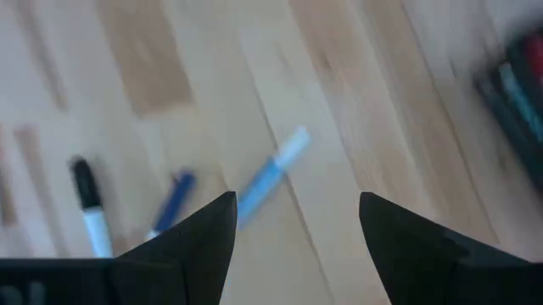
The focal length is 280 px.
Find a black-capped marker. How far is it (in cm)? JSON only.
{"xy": [85, 203], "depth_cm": 18.8}
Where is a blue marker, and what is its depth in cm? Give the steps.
Pixel: (271, 173)
Opposite edges: (260, 168), (279, 184)
Span in pixels = √((279 − 260)² + (184 − 168)²) = 25 px
Actual span ≈ 1.7 cm
Distance from the camera = focal length × actual span / span in pixels = 280 × 1.7 / 25 = 19.0 cm
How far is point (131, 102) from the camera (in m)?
0.200
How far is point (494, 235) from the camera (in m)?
0.191
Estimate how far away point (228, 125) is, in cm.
19.8
